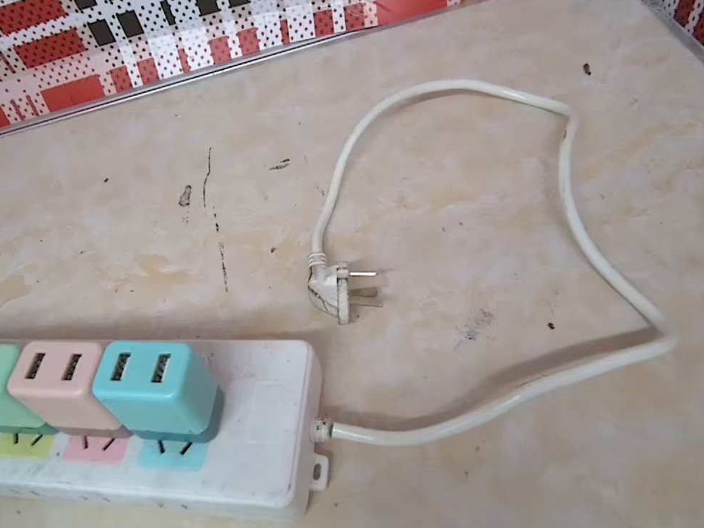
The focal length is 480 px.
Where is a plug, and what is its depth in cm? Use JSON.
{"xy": [333, 294], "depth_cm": 26.0}
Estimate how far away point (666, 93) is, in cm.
32.3
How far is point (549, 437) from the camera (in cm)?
22.5
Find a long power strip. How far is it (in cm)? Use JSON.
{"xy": [252, 475], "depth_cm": 21.2}
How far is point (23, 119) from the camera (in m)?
0.531
